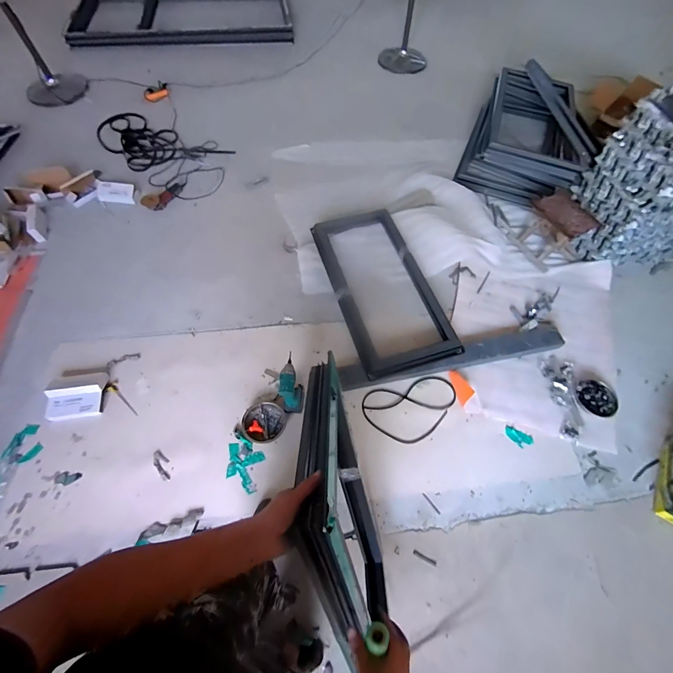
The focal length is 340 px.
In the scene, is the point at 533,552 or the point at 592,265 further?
the point at 592,265

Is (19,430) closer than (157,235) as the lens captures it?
Yes

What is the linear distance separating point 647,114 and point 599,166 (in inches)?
12.10

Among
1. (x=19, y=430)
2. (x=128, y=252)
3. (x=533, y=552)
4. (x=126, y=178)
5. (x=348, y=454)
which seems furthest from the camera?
(x=126, y=178)

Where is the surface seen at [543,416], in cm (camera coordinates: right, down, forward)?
(96.2, 37.4, 158.6)

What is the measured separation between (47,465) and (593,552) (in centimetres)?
218.7

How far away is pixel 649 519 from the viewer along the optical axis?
1.372m

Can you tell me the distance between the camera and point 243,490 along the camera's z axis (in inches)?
53.96

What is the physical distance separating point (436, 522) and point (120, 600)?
122.9 cm

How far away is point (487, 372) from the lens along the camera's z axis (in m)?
1.653

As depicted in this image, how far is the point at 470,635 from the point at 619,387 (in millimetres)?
1326

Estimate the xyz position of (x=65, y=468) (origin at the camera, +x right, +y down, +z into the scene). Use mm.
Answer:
(-1109, 538, 1395)

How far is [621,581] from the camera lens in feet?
4.126

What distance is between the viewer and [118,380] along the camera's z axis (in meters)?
1.548

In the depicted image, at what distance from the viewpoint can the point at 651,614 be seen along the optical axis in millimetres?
1211

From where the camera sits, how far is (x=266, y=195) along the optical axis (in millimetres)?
2331

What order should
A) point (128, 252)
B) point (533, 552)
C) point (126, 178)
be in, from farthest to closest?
1. point (126, 178)
2. point (128, 252)
3. point (533, 552)

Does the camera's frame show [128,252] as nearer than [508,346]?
No

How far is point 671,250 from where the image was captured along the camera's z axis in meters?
2.044

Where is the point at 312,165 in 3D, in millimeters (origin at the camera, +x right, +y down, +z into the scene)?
(-181, -1275, 2550)

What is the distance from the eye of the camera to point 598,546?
131.7 centimetres

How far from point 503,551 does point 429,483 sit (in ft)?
1.144

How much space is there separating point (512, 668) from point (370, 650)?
1.057m
